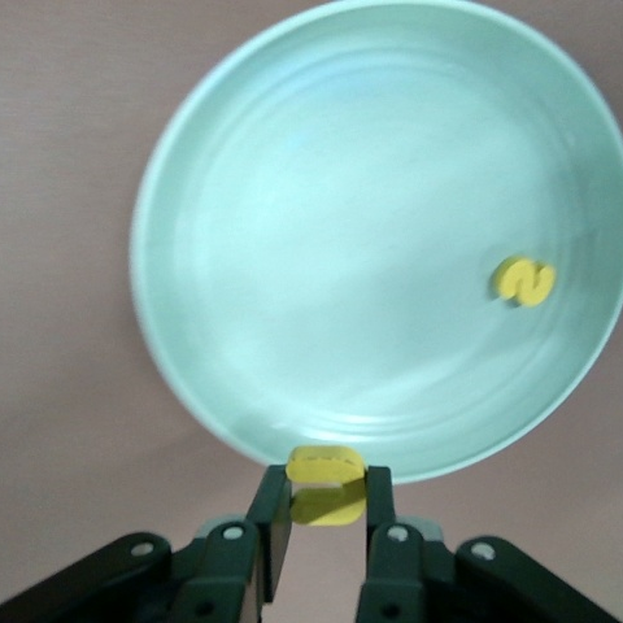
Tell me if the yellow letter at (326, 476) would slide into a 4 centimeters opening without touching the sides.
(1) Yes (2) No

1

